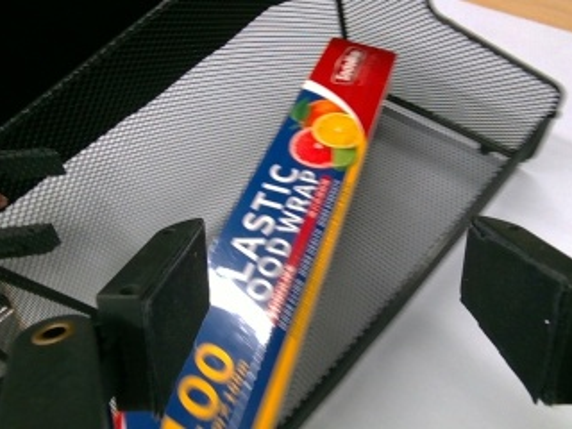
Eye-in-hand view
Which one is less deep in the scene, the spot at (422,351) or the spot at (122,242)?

spot at (422,351)

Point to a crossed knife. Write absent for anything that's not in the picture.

absent

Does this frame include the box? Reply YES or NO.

YES

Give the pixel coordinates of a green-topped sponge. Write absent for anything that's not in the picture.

absent

